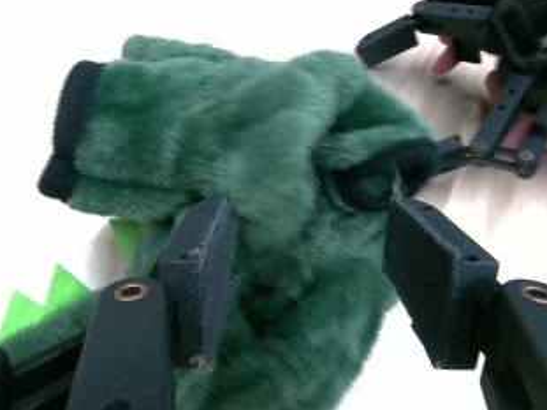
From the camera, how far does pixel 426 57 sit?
30.2cm

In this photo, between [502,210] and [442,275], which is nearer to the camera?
[442,275]

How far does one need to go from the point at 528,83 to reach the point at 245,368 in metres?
0.20

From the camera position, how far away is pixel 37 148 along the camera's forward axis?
19.3 cm

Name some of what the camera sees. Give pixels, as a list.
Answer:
- green plush [255,141]

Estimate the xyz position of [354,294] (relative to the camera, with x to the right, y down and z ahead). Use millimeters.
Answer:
(31, 34, 146)

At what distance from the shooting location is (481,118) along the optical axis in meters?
0.28

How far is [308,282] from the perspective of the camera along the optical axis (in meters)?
0.15

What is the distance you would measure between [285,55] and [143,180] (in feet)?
0.55

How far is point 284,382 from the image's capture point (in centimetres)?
13.3

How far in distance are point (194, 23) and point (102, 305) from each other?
0.24 meters

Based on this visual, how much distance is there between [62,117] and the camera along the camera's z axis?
138 millimetres

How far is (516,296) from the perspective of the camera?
0.07 m

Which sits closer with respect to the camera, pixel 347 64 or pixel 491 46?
pixel 347 64

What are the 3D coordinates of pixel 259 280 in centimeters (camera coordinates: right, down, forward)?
(-0.5, 2.9, 14.9)

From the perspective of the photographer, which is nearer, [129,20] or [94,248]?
[94,248]

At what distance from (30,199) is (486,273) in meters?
0.19

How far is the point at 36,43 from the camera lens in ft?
0.73
